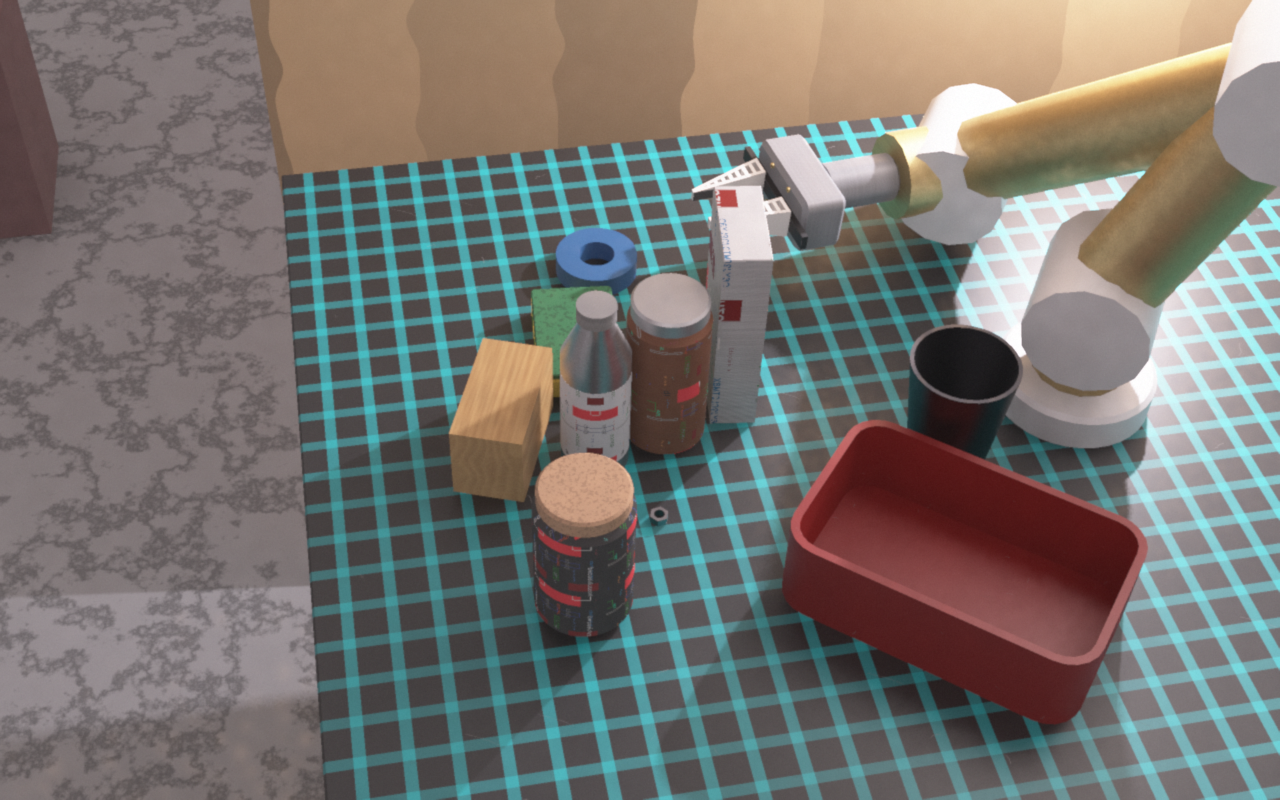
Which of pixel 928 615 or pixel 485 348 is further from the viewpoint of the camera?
pixel 485 348

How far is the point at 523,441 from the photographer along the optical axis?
1210mm

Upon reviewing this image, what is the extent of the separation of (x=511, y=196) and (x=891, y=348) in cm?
38.6

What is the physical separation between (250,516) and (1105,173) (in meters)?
1.388

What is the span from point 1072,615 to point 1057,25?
0.800 m

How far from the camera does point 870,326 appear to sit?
55.22 inches

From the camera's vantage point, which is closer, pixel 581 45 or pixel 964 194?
pixel 964 194

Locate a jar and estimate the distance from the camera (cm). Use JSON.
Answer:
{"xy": [669, 362], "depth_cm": 121.1}

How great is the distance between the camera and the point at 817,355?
1375 mm

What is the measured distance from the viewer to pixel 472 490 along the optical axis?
125.3 cm

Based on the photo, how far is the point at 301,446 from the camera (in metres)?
1.288

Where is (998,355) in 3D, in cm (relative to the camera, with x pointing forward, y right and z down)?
(124.1, 27.3, -3.4)

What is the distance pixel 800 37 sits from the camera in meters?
1.691

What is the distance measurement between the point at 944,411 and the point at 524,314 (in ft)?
1.278

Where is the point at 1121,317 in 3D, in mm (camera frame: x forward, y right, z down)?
(1212, 359, -61)

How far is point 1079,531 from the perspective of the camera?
3.899 feet

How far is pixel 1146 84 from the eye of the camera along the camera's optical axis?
1179 millimetres

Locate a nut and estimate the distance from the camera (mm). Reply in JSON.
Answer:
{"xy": [659, 520], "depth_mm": 1235}

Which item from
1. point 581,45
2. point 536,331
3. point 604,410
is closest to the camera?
point 604,410
